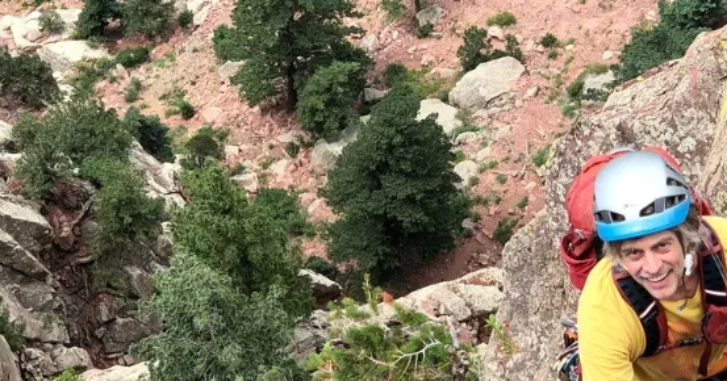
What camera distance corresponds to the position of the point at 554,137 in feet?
128

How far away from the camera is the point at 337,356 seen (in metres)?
6.63

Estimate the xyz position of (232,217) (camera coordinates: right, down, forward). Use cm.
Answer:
(-314, 66, 2491)

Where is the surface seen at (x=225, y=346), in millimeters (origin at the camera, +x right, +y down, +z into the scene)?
(-2804, 3202, 21044)

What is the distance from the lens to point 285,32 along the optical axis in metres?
43.8

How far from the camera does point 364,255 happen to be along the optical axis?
119 feet

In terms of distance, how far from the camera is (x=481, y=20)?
4576 cm

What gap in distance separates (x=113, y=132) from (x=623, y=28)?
2089cm

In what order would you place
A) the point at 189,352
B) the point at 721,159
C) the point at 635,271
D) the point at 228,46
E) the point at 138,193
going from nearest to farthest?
the point at 635,271, the point at 721,159, the point at 189,352, the point at 138,193, the point at 228,46

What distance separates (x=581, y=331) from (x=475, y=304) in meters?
22.4

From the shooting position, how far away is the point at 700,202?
562cm

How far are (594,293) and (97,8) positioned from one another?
51.3 meters

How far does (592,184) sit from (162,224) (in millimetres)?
30664

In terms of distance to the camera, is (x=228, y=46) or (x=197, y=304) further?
(x=228, y=46)

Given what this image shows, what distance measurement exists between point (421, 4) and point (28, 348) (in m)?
24.8

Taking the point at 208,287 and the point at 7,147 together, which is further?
the point at 7,147

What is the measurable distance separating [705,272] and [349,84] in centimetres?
3802

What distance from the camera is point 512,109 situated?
136ft

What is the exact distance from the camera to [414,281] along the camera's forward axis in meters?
37.8

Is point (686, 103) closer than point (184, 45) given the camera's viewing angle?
Yes

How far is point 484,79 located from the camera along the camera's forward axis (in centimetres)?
4253

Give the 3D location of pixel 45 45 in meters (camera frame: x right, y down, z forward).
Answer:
(-16.16, -7.39, 54.07)

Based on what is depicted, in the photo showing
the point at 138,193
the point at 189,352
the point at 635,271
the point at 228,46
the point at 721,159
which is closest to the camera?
the point at 635,271
